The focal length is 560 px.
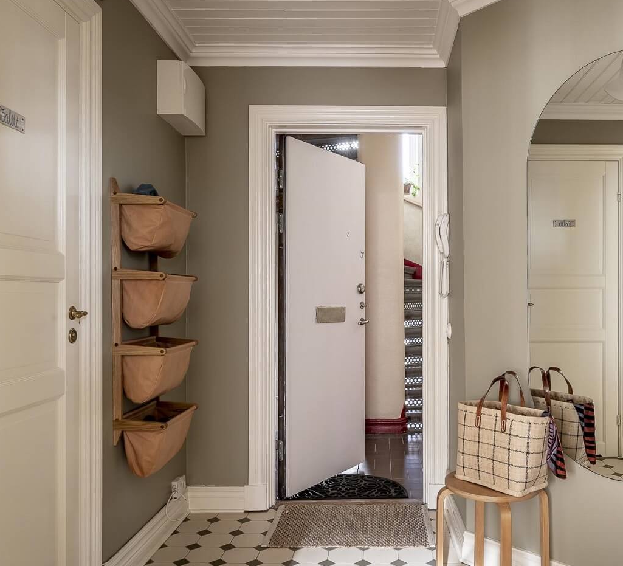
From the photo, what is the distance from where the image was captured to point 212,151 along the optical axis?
3.03 meters

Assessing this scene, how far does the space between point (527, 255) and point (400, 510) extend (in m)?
1.55

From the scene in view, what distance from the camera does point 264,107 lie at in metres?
3.01

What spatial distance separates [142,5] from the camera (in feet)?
7.93

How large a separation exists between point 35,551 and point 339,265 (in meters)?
2.31

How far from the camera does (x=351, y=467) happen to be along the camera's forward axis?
3.63 meters

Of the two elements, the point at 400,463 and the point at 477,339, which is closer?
the point at 477,339

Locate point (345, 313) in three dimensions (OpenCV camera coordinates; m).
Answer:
(0.22, 0.20, 3.61)

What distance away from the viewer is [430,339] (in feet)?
9.71

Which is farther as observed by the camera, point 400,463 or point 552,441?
point 400,463

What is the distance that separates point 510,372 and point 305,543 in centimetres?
124

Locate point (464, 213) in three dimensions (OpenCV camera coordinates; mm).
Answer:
(658, -299, 2407)

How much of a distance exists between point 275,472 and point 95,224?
172 cm

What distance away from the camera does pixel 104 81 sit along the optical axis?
2.12 metres

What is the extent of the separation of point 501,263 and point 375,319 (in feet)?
7.53

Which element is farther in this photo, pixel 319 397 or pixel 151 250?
pixel 319 397

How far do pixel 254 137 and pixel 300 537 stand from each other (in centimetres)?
203

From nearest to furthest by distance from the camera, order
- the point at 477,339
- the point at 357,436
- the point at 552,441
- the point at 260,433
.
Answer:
the point at 552,441 < the point at 477,339 < the point at 260,433 < the point at 357,436

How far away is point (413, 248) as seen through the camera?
5272 millimetres

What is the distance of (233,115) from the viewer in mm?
3029

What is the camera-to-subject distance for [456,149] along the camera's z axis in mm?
2642

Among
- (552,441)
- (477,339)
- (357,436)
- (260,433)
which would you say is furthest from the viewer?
(357,436)

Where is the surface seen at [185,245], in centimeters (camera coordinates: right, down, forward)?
(-67, -20, 301)
